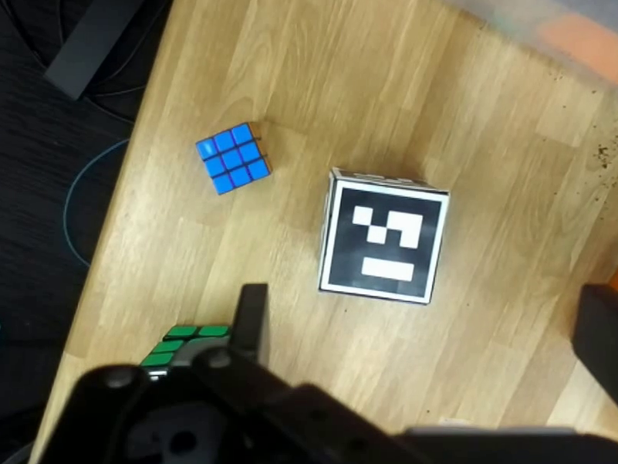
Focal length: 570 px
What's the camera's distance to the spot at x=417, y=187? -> Roughly 26 cm
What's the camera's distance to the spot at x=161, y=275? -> Roughly 33 cm
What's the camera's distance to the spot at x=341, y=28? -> Roughly 30 cm
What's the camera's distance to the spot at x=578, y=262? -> Roughly 33 cm
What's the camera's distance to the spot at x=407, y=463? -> Roughly 8 cm
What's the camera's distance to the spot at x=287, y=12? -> Roughly 30 cm
